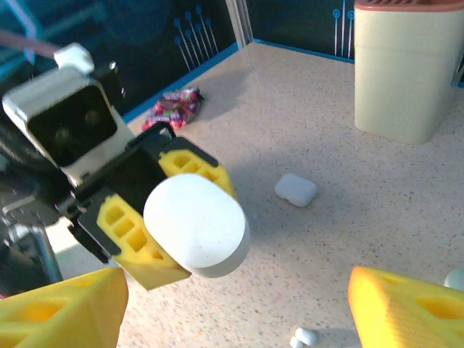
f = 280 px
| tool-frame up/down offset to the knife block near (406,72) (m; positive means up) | 0.032 |
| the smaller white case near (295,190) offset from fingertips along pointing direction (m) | 0.299 |
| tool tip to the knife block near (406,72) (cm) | 39.0 |
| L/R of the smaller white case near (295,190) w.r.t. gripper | right |
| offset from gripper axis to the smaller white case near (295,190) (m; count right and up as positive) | 0.089, -0.131 |
